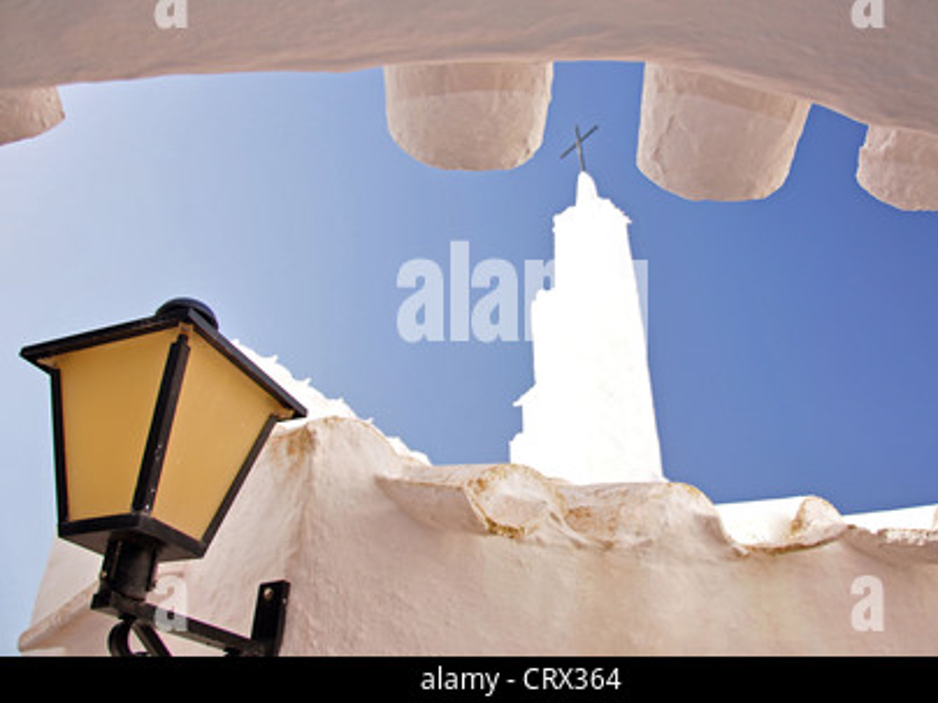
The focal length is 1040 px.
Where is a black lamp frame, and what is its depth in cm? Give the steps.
Location: (138, 523)
Edge pixels: (142, 323), (166, 653)
Apparent size = sqrt((166 - 142)**2 + (653 - 323)**2) = 331 px
Actual size ~ 33.7 cm
Distance from the camera = focal length * actual size / apparent size = 1040 * 33.7 / 331 = 105.9 cm
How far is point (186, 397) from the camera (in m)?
1.099
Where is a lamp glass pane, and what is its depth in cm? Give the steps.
Location: (210, 437)
Edge pixels: (182, 532), (231, 363)
Apparent size = sqrt((231 - 182)**2 + (532 - 363)**2) = 176 px
Actual size ~ 19.4 cm
Distance from the camera = focal length * actual size / apparent size = 1040 * 19.4 / 176 = 114.6 cm
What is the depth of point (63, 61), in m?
1.017
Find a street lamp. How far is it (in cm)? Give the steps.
Location: (156, 458)
Edge pixels: (147, 319), (166, 653)
Apparent size = sqrt((166 - 147)**2 + (653 - 319)**2) = 335 px
Actual size ~ 35.4 cm
Distance from the camera = focal length * actual size / apparent size = 1040 * 35.4 / 335 = 109.9 cm
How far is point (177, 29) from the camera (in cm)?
102.1
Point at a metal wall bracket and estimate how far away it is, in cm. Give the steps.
Location: (191, 627)
Edge pixels: (91, 609), (282, 625)
Apparent size = sqrt((282 - 91)**2 + (625 - 609)**2) = 192 px
Actual size ~ 22.3 cm
Distance from the camera = focal length * actual size / apparent size = 1040 * 22.3 / 192 = 120.8 cm
